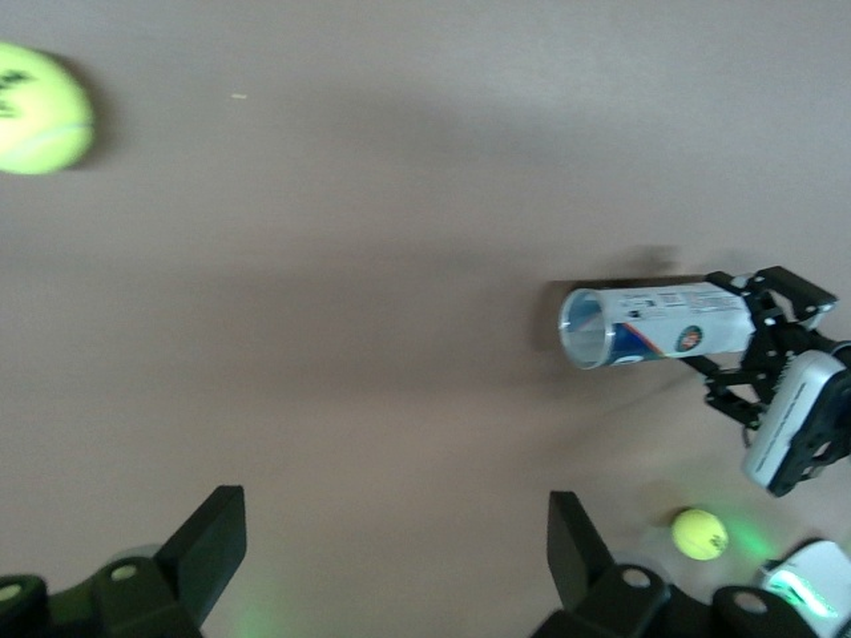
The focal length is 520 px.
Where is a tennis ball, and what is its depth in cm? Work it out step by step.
Position in the image: (45, 109)
Endpoints: (46, 56), (46, 172)
Apparent size = 172 - 56 = 116 px
True size: about 6.3 cm
Distance from the camera = focal length * true size / apparent size = 520 * 6.3 / 116 = 28.2 cm
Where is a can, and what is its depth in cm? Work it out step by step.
Position in the image: (616, 326)
Endpoints: (651, 287), (659, 357)
Apparent size = sqrt((659 - 651)^2 + (357 - 287)^2) = 70 px
True size: about 6.2 cm
Distance from the camera = focal length * true size / apparent size = 520 * 6.2 / 70 = 46.1 cm
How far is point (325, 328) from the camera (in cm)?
44.6
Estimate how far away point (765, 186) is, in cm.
52.8
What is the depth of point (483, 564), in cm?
65.8
